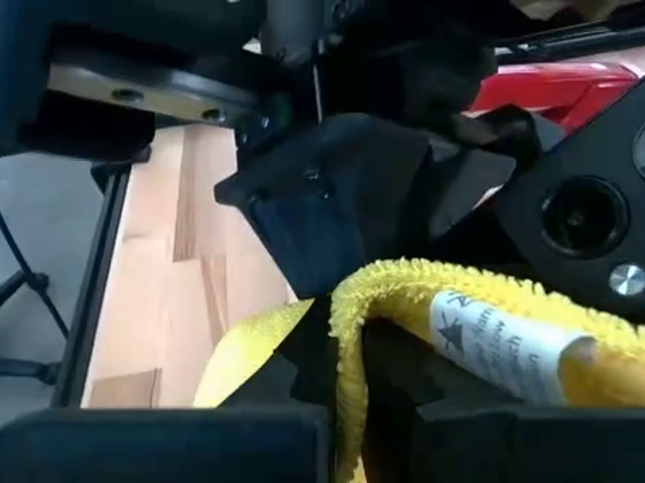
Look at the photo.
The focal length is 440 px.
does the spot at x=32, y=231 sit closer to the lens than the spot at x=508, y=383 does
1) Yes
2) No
2)
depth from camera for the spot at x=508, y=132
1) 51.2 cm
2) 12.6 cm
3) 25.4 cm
2)
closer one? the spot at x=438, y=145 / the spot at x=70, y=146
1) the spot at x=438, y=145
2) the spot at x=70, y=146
2)
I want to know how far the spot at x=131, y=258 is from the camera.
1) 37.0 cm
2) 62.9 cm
1)
